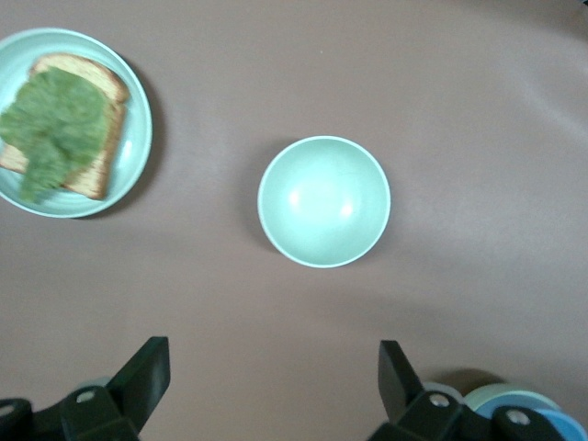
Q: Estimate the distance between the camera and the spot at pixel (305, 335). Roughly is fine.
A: Roughly 0.43 metres.
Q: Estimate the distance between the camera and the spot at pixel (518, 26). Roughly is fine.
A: Roughly 0.41 metres.
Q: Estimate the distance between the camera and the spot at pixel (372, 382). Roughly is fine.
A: Roughly 0.44 metres.
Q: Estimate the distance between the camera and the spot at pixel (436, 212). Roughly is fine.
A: Roughly 0.42 metres.
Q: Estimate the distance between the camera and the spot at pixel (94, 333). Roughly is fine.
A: Roughly 0.42 metres.
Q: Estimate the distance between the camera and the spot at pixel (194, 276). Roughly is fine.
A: Roughly 0.42 metres.
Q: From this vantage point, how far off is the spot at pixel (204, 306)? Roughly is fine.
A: Roughly 0.43 metres.
